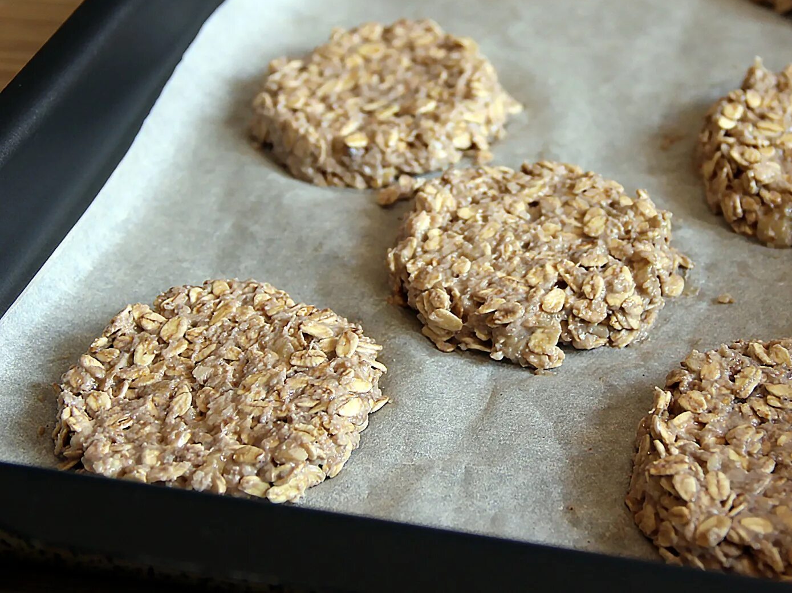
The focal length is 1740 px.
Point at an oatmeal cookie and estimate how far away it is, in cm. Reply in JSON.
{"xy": [220, 393], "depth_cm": 43.4}
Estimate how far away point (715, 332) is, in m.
0.462
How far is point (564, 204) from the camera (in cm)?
48.5
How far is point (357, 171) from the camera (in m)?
0.509
